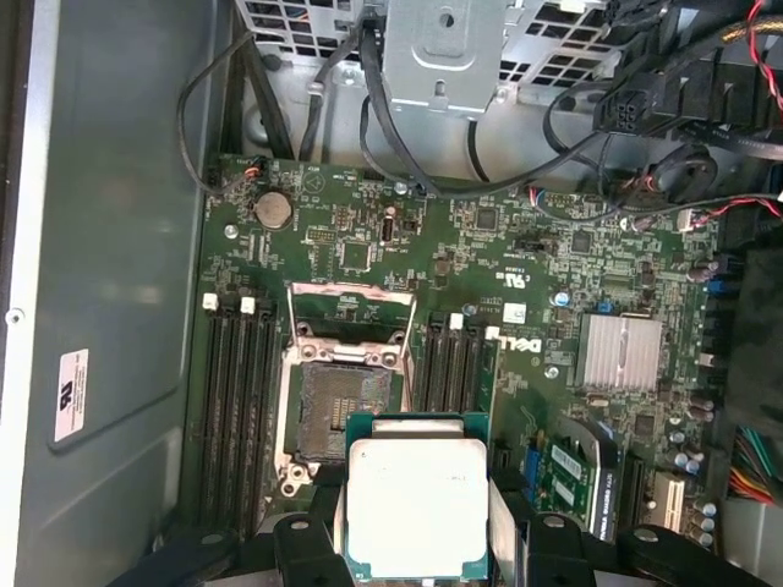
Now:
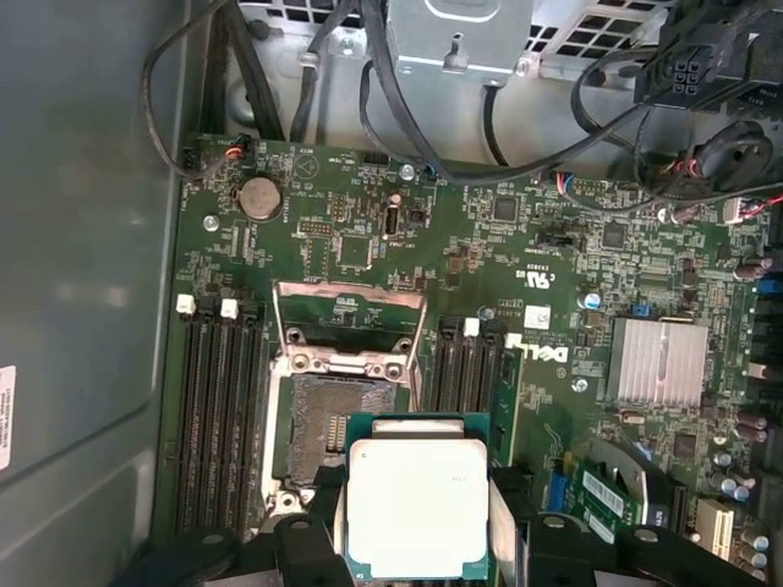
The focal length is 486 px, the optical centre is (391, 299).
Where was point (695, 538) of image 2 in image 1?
[651, 506]
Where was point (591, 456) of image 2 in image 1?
[559, 433]
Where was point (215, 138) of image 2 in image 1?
[235, 158]
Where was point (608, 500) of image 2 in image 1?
[570, 467]
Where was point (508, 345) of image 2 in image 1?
[487, 337]
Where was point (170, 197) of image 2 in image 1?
[196, 209]
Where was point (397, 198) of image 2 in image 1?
[392, 210]
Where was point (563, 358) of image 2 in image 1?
[537, 349]
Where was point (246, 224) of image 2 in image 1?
[261, 232]
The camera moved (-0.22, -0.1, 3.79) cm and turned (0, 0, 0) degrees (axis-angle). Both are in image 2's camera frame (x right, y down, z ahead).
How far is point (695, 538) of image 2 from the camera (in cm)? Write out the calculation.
Same point in image 1: (651, 506)
Lens distortion: small
Corrected for the turn = (651, 506) rotated by (0, 0, 0) degrees = (651, 506)
Shift in x = 651 - 695 = -44 px
Pixels from centre = 651 - 391 = 260 px
Depth = (focal length * move right - pixels from centre * move ahead) / shift = (486 * (-0.22) - 260 * 3.79) / (-44) = (-106.92 - 985.4) / (-44) = -1092.32 / (-44) = 24.8 cm
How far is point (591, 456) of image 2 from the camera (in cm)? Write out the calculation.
Same point in image 1: (559, 433)
Lens distortion: small
Corrected for the turn = (559, 433) rotated by (0, 0, 0) degrees = (559, 433)
Shift in x = 559 - 591 = -32 px
Pixels from centre = 559 - 391 = 168 px
Depth = (focal length * move right - pixels from centre * move ahead) / shift = (486 * (-0.22) - 168 * 3.79) / (-32) = (-106.92 - 636.72) / (-32) = -743.64 / (-32) = 23.2 cm
